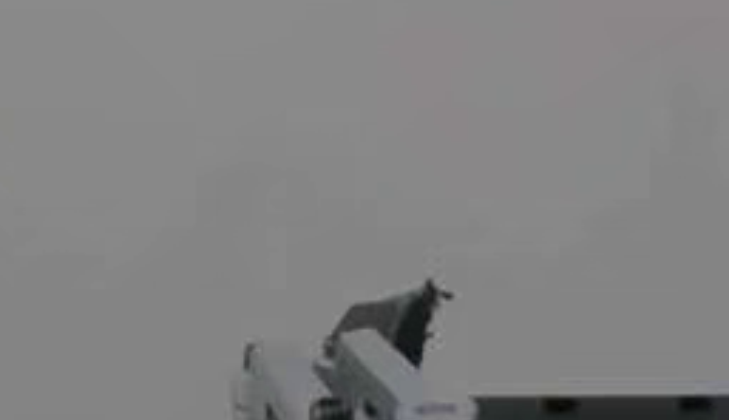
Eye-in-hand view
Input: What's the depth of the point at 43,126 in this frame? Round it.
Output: Around 24 inches.
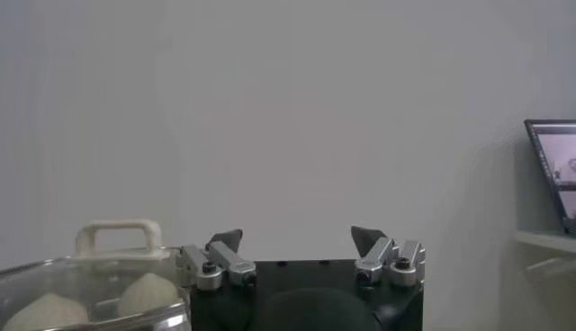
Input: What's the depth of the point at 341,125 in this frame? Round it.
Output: Around 26 inches.
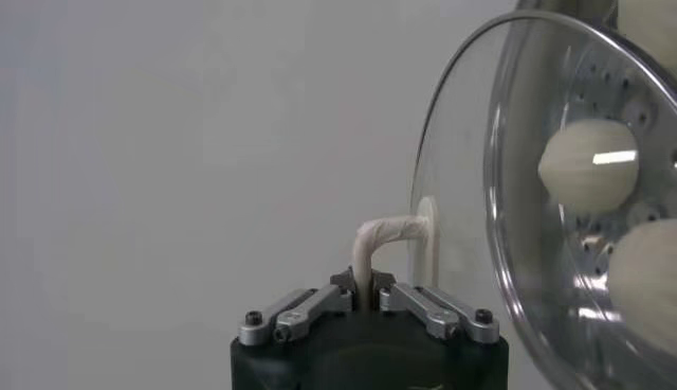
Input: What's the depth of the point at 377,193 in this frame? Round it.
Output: Around 20 inches.
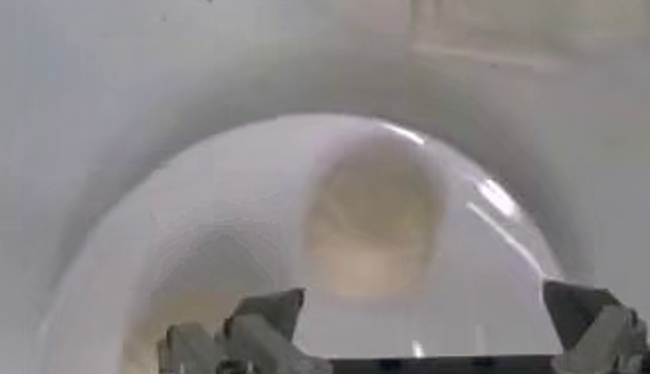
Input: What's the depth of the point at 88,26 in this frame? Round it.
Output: Around 16 inches.
